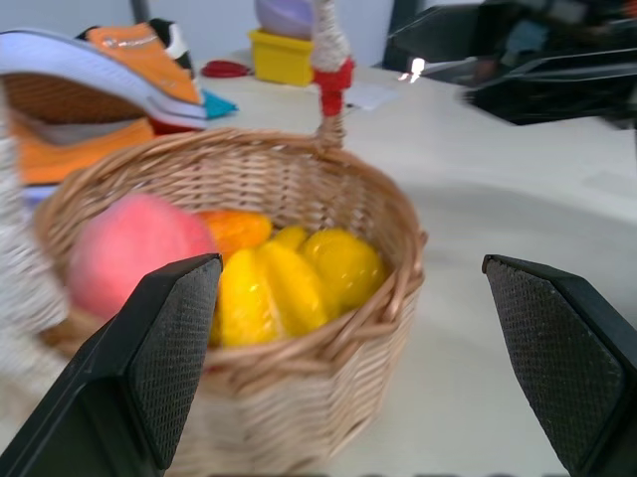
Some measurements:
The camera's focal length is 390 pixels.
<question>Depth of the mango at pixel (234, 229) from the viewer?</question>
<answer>0.249 m</answer>
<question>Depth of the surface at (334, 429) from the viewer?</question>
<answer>0.172 m</answer>
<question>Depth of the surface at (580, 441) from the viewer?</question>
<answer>0.066 m</answer>
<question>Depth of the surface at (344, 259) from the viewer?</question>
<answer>0.232 m</answer>
